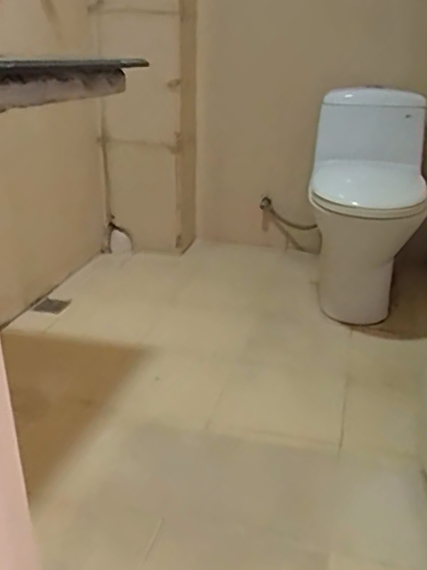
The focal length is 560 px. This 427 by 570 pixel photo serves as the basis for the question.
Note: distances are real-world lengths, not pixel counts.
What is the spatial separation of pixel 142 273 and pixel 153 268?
6.3 cm

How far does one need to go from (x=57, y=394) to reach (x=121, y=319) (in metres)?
0.516

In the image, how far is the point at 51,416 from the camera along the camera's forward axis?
135.0 cm

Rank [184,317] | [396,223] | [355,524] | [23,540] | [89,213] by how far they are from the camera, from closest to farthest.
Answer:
[23,540] → [355,524] → [396,223] → [184,317] → [89,213]

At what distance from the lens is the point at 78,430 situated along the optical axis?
130.7 centimetres

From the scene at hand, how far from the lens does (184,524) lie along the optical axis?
3.328 feet

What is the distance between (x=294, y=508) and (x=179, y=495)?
0.735 ft

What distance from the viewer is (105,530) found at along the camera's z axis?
101.1 centimetres

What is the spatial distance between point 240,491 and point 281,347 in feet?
2.163

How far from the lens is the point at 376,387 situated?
55.45 inches

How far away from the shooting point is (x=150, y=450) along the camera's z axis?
121.7 cm

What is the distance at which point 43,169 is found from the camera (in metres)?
2.101

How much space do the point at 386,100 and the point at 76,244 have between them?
1.246m

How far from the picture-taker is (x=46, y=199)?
212.1cm

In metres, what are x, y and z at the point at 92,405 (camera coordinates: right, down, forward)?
(-0.293, 0.292, 1.364)

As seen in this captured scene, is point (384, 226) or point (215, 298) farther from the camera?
point (215, 298)

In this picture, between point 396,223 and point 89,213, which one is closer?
point 396,223

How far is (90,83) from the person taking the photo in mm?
1082

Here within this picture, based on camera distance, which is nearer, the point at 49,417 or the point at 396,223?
the point at 49,417

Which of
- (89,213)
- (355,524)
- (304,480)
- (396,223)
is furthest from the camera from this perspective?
(89,213)

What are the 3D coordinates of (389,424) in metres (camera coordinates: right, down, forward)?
(0.401, 0.318, 1.267)

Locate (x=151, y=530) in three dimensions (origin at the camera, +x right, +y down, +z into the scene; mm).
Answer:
(-110, 438, 996)

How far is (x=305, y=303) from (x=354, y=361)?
16.77 inches
